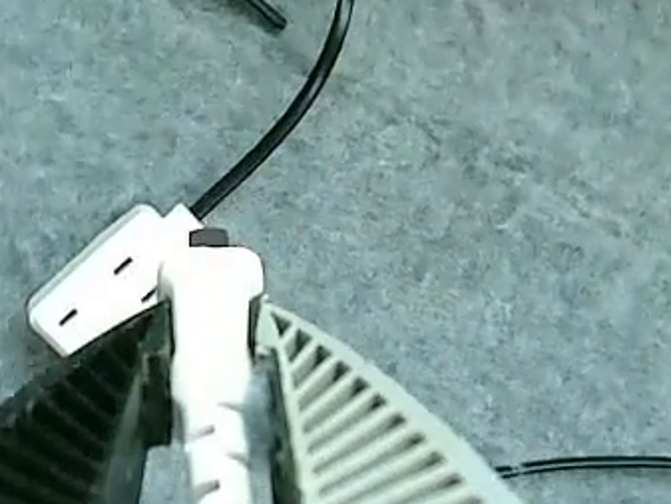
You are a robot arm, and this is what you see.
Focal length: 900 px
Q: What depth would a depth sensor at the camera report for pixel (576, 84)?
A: ~31.4 centimeters
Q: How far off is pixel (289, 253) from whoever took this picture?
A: ~29.2 centimeters
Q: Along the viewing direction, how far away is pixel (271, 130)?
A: ~27.9 centimeters
